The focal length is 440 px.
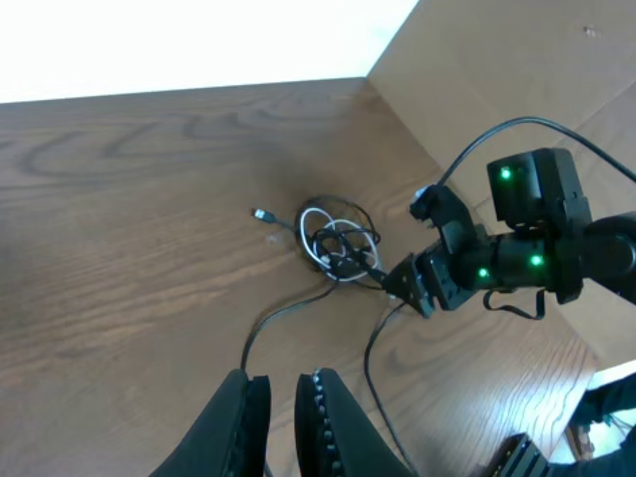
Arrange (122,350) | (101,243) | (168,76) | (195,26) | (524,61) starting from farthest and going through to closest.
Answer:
(524,61) → (168,76) → (195,26) → (101,243) → (122,350)

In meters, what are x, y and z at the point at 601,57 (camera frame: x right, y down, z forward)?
(0.474, -0.304, 0.769)

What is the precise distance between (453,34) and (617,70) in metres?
0.302

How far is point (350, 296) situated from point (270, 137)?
1.032ft

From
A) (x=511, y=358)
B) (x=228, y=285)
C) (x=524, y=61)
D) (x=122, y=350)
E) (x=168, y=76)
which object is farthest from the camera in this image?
(x=524, y=61)

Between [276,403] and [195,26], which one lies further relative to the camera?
[195,26]

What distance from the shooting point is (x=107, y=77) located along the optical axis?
1.979 ft

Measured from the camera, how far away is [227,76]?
2.506ft

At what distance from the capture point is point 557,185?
39.4 cm

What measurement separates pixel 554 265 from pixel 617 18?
22.69 inches

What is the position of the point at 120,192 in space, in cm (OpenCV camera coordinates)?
(-25.7, -6.0, 55.2)

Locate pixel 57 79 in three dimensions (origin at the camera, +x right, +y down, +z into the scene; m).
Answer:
(-0.347, -0.212, 0.555)

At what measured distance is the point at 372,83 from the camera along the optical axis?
1068 mm

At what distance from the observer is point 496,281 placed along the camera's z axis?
17.63 inches

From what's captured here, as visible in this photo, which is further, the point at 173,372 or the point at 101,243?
the point at 101,243

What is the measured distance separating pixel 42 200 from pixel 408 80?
0.798m

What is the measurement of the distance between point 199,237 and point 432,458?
0.422 meters

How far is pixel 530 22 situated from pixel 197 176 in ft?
2.166

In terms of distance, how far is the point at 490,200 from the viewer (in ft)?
3.157

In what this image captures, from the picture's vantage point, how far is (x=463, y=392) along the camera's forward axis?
2.214ft

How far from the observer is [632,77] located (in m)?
0.752

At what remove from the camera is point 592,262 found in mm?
369

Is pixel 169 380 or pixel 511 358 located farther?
pixel 511 358
